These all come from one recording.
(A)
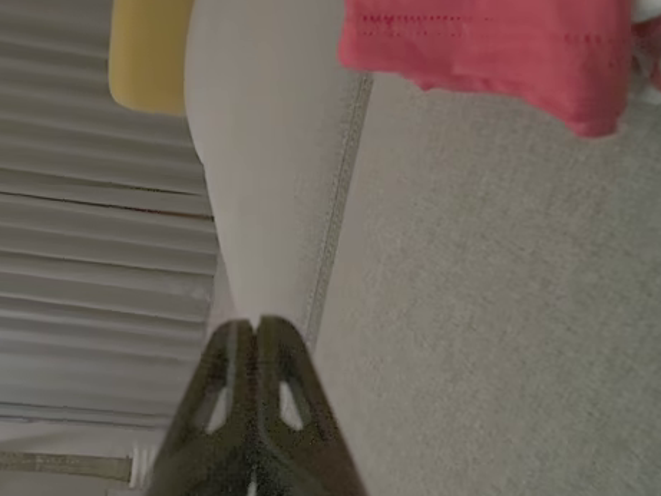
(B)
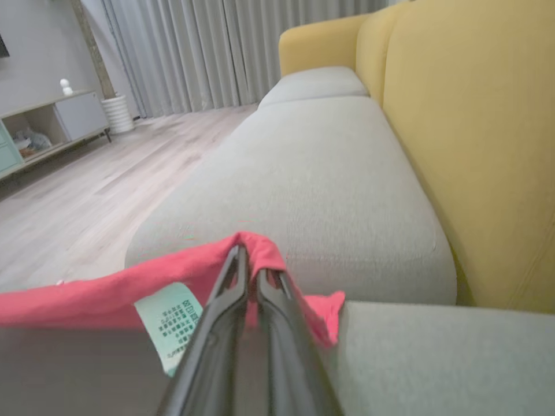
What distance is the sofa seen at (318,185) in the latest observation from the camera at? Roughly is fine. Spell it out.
Fifty-four centimetres
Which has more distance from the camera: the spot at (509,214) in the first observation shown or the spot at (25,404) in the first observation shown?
The spot at (25,404) in the first observation shown
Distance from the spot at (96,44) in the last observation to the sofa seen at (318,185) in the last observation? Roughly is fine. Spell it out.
Three hundred thirty-one centimetres
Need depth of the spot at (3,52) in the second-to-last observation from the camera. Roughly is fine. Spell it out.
Three hundred thirty-three centimetres
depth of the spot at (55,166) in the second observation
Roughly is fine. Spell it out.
Two hundred twenty-eight centimetres
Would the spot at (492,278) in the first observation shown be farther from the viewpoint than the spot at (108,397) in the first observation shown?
No
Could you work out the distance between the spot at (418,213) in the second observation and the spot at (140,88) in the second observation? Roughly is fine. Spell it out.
Three hundred eighty-eight centimetres
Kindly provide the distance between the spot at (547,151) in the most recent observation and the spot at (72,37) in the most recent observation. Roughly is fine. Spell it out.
Three hundred fifty-eight centimetres
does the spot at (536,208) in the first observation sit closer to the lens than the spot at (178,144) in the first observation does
Yes
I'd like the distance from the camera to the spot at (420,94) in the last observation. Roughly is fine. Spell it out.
Seventy-three centimetres
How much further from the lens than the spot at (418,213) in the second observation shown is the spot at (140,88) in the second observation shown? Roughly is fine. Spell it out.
Three hundred two centimetres
